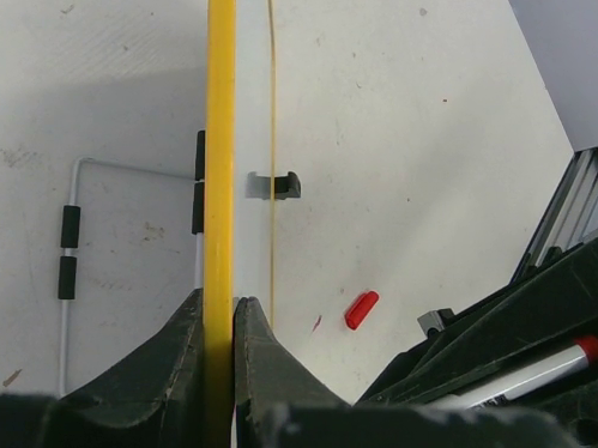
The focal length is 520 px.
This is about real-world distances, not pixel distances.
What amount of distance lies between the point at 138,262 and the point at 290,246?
134 mm

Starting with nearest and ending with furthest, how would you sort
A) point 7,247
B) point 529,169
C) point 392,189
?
1. point 7,247
2. point 392,189
3. point 529,169

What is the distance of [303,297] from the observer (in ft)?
1.411

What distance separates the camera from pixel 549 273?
0.622ft

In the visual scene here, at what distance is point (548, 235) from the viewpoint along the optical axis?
722mm

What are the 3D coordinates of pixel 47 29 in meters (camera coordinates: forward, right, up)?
(0.312, -0.157, 0.122)

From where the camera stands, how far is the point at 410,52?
558 mm

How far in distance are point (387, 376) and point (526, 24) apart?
26.99 inches

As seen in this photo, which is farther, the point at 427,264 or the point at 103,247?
the point at 427,264

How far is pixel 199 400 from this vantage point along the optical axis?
93 mm

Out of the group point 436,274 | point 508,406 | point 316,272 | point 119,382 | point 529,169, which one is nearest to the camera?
point 119,382

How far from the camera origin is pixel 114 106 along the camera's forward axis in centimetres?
33.7

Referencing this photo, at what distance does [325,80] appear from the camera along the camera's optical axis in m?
0.470

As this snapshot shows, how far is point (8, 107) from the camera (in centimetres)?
29.2

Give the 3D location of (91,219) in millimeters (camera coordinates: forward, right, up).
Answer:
(319, -132, 3)

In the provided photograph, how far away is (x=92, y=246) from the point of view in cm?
31.7

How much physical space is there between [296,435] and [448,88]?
0.612 metres

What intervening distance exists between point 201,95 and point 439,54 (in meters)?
0.319

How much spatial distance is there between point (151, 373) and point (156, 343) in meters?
0.015

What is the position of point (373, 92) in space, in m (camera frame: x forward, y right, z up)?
(0.512, 0.069, 0.125)

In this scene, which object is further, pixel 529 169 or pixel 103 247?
pixel 529 169

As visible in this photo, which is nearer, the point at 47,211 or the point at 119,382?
the point at 119,382

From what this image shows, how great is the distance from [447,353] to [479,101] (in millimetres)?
516
